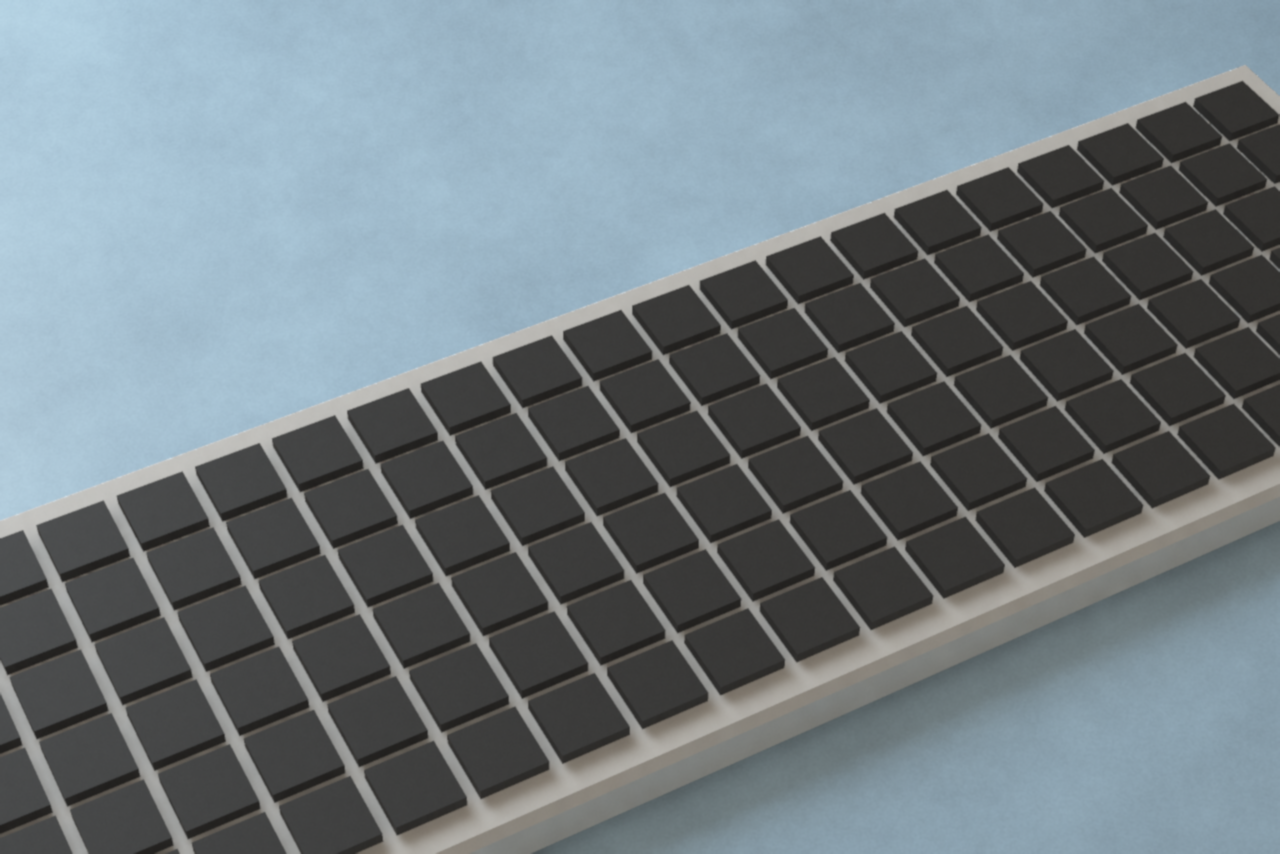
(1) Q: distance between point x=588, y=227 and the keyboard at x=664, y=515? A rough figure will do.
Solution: 12 cm
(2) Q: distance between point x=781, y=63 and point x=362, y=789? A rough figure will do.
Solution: 27 cm
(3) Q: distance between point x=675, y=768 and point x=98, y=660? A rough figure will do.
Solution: 13 cm
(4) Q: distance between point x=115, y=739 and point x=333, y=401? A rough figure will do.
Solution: 11 cm
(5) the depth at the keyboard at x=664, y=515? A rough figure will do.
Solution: 56 cm
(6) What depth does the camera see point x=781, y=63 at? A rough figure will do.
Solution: 70 cm
